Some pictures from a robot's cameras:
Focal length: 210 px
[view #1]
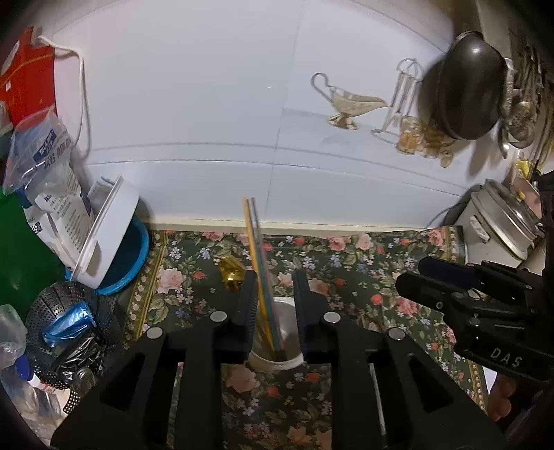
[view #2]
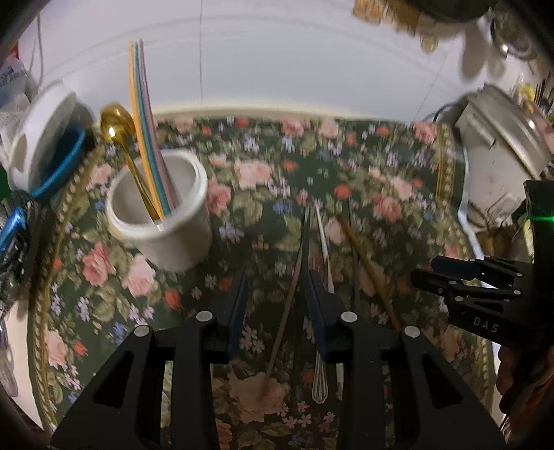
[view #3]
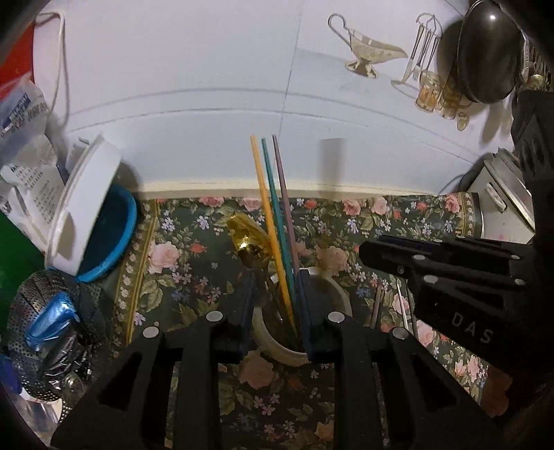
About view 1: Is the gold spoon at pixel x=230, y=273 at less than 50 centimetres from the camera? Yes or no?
Yes
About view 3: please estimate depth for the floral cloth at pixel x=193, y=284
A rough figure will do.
Maybe 27 centimetres.
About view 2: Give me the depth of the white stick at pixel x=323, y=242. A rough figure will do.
Maybe 25 centimetres.
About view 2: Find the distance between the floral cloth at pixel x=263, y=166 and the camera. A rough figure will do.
Roughly 30 centimetres from the viewpoint.
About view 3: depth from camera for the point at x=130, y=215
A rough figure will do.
Around 26 centimetres.
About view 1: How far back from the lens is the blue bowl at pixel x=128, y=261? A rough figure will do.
That's 34 centimetres.
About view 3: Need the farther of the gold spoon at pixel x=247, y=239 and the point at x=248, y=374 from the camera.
I think the point at x=248, y=374.
